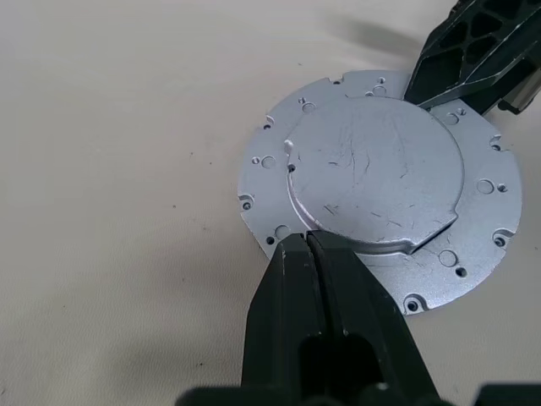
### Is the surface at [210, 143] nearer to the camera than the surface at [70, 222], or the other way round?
The surface at [70, 222].

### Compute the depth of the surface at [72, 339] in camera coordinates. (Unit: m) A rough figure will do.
0.12 meters.

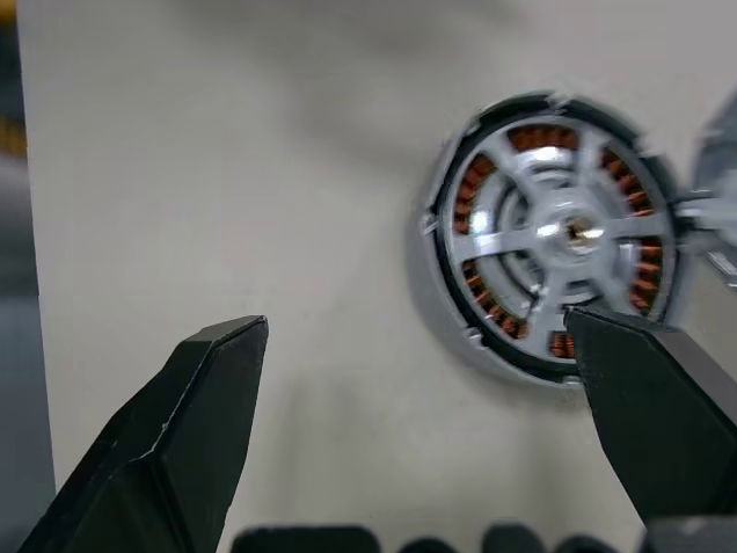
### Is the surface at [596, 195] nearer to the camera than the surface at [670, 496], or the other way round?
The surface at [670, 496].

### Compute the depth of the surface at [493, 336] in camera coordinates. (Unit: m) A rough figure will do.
0.15 meters.

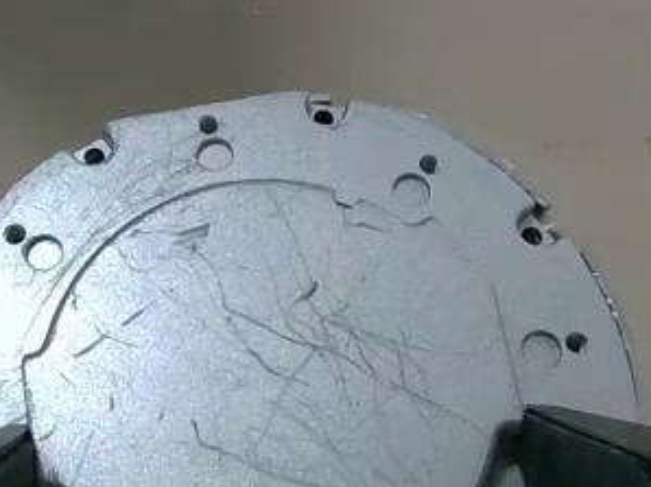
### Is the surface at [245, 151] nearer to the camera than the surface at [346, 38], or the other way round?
The surface at [245, 151].

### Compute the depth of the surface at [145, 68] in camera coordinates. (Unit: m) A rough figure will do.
0.18 meters.

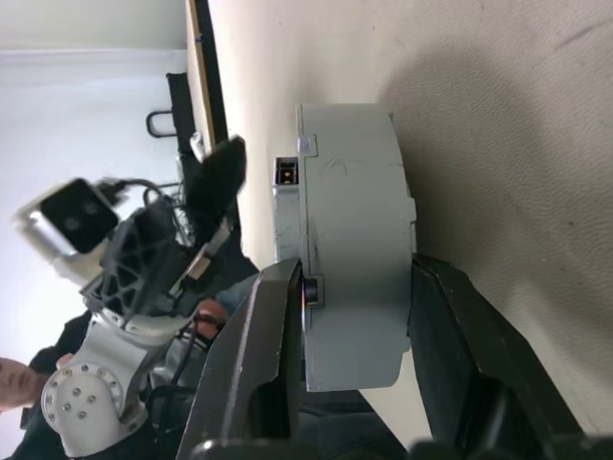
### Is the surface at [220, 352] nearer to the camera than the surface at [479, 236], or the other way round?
The surface at [220, 352].

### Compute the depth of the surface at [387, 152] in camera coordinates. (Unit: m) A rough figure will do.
0.10 meters.

